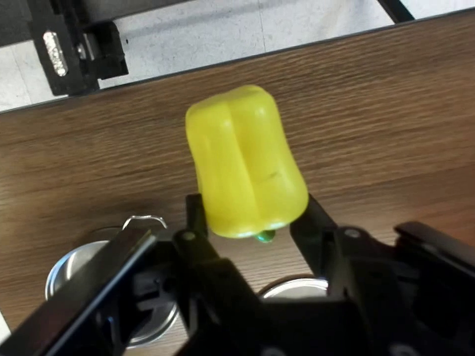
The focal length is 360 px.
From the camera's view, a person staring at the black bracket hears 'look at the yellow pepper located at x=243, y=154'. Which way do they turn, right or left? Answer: right
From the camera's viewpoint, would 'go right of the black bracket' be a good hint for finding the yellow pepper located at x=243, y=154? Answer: yes
